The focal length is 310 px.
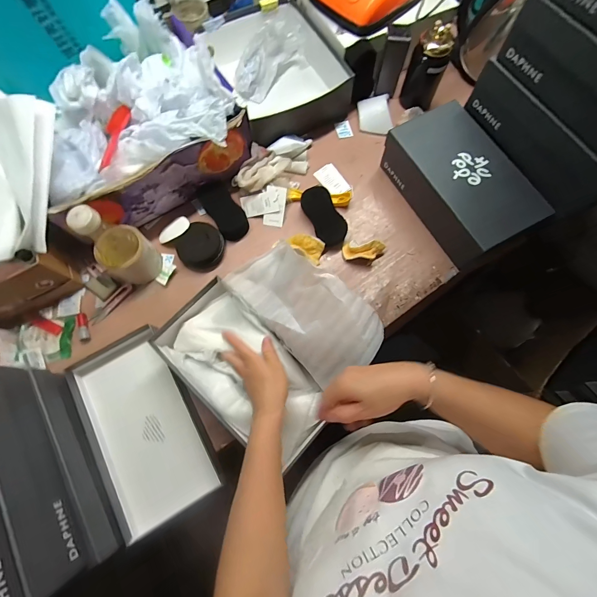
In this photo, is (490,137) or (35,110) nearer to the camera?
(35,110)

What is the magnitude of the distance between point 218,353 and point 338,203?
39.2 cm

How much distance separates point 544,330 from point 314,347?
1046 millimetres

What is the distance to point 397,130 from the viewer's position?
583 mm

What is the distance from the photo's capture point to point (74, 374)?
0.545 m

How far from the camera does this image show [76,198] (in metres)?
0.524

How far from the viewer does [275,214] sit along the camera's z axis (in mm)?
642

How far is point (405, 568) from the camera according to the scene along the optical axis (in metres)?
0.225

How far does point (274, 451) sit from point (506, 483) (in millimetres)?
259

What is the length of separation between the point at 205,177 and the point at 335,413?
515 millimetres

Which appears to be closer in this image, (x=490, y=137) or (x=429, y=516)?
(x=429, y=516)

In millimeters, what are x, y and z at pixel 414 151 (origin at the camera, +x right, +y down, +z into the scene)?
(216, -274, 571)

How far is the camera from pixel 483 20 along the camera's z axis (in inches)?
25.71

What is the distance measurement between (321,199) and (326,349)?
320 millimetres

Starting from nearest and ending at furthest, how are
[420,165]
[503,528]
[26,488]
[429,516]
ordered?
[503,528] < [429,516] < [26,488] < [420,165]

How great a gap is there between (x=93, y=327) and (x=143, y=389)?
0.527ft

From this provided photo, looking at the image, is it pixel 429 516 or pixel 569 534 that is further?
pixel 429 516

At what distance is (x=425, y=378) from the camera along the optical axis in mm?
359

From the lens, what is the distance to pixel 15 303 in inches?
22.10

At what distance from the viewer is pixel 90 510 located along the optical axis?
43.8 centimetres

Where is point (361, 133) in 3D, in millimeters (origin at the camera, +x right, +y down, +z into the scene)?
(145, -380, 709)

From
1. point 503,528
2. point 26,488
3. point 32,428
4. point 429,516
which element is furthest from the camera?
point 32,428

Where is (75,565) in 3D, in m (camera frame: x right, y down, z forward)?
(-0.280, 0.335, 0.385)
